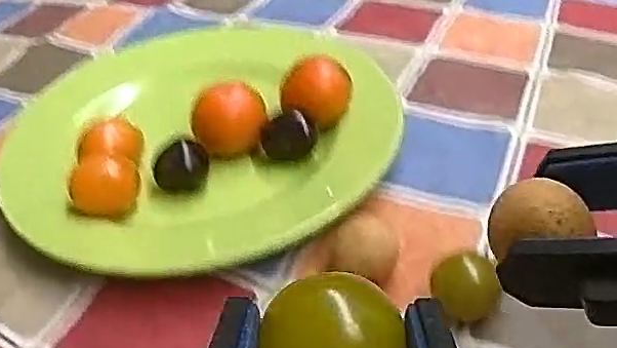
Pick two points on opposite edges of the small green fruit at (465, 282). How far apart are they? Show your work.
Physical size ≈ 2.8 cm
Edges: (448, 256), (488, 317)
Size in the image = √((488 − 448)² + (317 − 256)²) = 73 px
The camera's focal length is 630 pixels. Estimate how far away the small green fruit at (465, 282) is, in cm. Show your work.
Distance from the camera = focal length × physical size ÷ size in the image = 630 × 2.8 ÷ 73 = 24.2 cm
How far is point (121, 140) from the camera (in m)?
0.30
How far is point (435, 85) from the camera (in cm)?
38.1
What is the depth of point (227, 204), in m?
0.29
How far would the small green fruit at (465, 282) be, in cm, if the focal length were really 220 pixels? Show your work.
Distance from the camera = focal length × physical size ÷ size in the image = 220 × 2.8 ÷ 73 = 8.4 cm
